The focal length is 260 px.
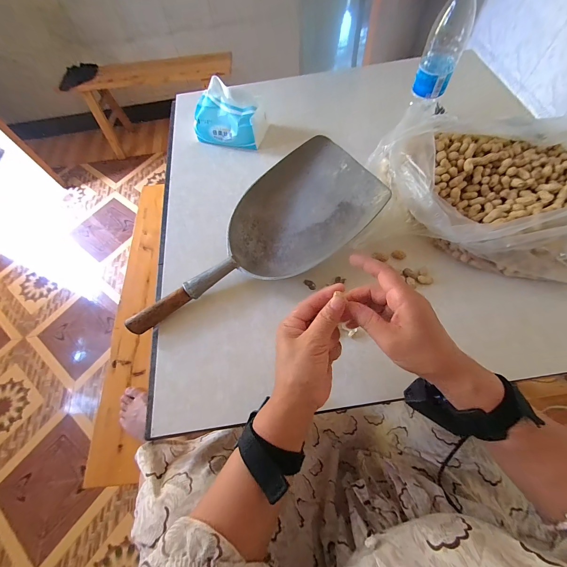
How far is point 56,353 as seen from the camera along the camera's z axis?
1089 mm

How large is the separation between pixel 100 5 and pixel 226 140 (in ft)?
4.750

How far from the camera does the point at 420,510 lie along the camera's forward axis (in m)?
0.309

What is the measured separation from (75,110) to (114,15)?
0.512 metres

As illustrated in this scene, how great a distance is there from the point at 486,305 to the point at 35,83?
2.118m

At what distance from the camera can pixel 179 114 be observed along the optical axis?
0.627 meters

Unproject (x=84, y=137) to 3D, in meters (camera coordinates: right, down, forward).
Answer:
(-1.143, -0.841, 1.504)

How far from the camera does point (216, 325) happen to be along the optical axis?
0.405 meters

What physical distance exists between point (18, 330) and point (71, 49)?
1404 mm

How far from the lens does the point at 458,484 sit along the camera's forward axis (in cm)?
40.1

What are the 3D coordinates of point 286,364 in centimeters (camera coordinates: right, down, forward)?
(0.3, 8.2, 26.6)

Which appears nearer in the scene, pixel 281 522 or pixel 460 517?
pixel 460 517

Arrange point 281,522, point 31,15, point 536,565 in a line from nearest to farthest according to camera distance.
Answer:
point 536,565
point 281,522
point 31,15

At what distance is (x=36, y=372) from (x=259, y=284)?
119.1 centimetres

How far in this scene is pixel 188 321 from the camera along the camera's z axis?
1.346ft

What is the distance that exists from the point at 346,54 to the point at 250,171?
1401 mm

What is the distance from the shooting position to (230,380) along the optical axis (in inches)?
14.40

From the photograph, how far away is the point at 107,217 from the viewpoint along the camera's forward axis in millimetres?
1367

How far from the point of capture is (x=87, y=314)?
3.822ft

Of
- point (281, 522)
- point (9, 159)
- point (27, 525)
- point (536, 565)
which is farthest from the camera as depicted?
point (9, 159)

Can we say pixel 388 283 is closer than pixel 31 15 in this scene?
Yes

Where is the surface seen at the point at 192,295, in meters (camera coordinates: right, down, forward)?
(-0.138, 0.018, 0.398)

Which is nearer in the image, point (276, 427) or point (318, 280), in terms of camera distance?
point (276, 427)
